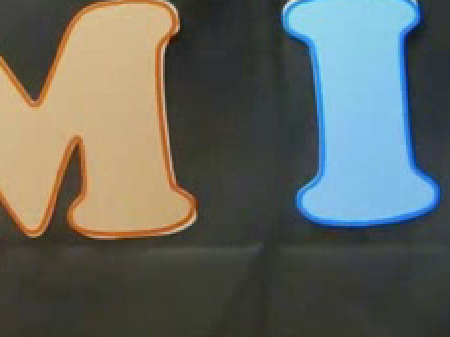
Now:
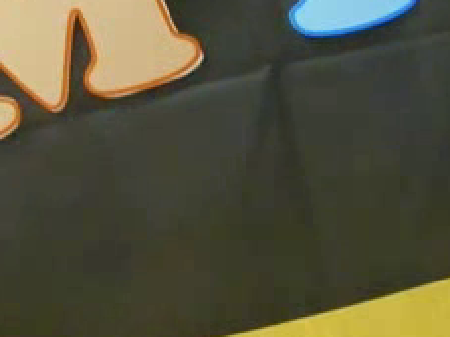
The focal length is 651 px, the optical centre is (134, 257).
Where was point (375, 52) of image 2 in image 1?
[377, 252]
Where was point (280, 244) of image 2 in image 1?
out of view
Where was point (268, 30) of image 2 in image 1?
[272, 205]
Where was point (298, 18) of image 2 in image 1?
[305, 200]
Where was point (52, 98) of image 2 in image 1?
[31, 222]
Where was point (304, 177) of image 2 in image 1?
out of view
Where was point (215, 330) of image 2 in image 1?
out of view
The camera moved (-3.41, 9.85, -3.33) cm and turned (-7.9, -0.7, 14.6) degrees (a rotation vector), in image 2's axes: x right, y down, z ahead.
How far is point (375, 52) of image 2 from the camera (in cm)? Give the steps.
In image 1: (377, 252)
Lens distortion: too large to triangulate
Depth by eye ≈ 66.5 cm
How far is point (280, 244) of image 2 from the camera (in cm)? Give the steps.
In image 1: out of view, so can't triangulate
Depth by eye ≈ 77.0 cm
